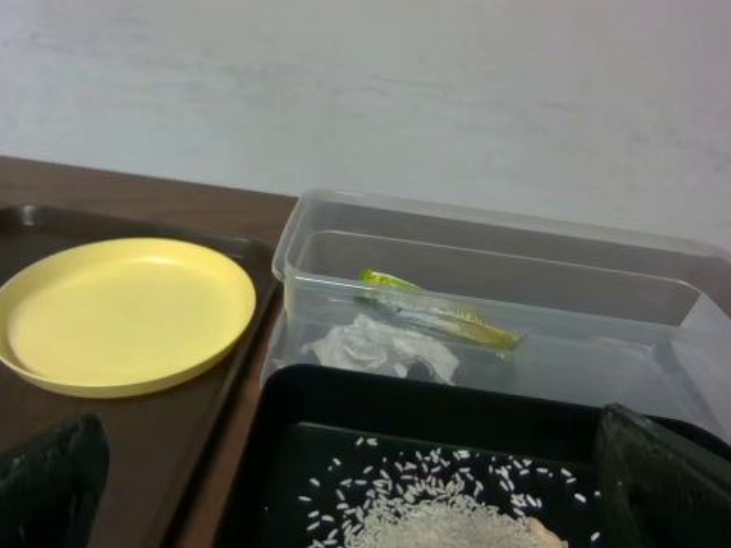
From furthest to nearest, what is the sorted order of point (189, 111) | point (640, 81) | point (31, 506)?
1. point (189, 111)
2. point (640, 81)
3. point (31, 506)

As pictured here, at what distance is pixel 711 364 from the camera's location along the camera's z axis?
0.326 metres

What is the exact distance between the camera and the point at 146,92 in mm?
555

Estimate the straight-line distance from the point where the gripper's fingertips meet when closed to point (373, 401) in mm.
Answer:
210

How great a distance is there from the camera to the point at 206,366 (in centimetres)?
32.9

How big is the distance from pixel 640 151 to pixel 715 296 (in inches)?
9.35

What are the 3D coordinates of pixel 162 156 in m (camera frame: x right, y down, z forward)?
(-0.250, -0.145, 0.593)

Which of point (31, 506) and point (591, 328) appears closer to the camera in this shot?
point (31, 506)

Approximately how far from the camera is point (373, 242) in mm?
378

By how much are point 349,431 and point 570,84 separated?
0.431 m

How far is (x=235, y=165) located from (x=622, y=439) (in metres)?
0.569

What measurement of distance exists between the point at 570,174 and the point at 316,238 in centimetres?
35.1

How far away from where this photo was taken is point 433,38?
0.512m

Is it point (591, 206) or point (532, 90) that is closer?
point (532, 90)

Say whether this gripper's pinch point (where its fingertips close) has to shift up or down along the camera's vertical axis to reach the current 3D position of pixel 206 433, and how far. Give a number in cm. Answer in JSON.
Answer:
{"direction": "down", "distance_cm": 5.9}

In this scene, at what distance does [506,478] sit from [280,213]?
0.375 m

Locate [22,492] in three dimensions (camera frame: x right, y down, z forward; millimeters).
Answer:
(-51, 33, 70)

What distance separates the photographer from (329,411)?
30.7 cm

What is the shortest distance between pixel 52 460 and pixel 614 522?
9.5cm

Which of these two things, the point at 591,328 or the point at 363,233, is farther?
the point at 363,233

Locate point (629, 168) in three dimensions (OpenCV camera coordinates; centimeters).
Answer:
(29.6, -11.9, 56.7)

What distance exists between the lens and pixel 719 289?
37.7cm

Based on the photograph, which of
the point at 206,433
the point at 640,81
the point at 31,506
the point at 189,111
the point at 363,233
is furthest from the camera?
the point at 189,111

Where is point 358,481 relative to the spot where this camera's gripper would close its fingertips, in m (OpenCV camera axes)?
(0.001, 0.083, 0.185)

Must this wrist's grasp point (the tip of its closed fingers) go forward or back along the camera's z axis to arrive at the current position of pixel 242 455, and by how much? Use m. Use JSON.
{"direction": "forward", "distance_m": 0.151}

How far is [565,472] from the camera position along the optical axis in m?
0.303

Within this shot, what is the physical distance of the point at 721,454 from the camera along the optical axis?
0.297 meters
